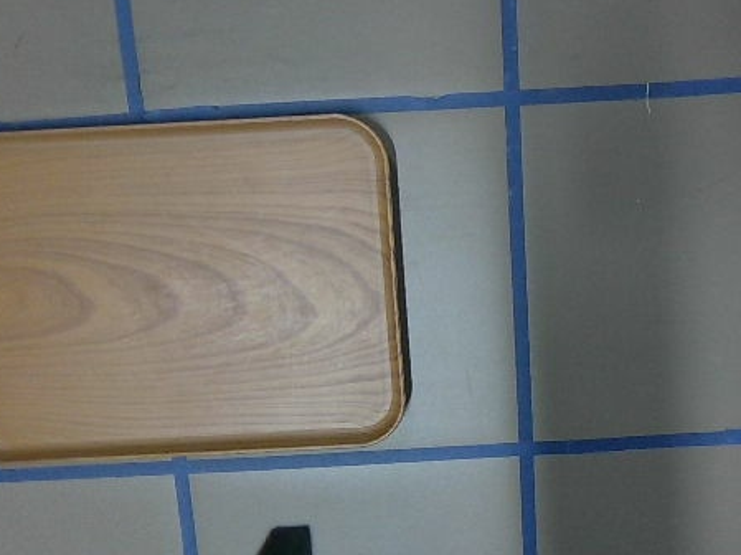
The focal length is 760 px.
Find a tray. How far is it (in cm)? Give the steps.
Pixel: (170, 288)
Edges: (164, 124), (180, 451)
Size in pixels = √((180 - 164)² + (451 - 124)²) = 327 px
Actual size ≈ 22.4 cm
Distance = focal length · actual size / size in pixels = 760 · 22.4 / 327 = 52.1 cm
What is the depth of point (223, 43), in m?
0.488
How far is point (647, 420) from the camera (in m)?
0.532
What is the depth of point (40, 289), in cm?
51.2
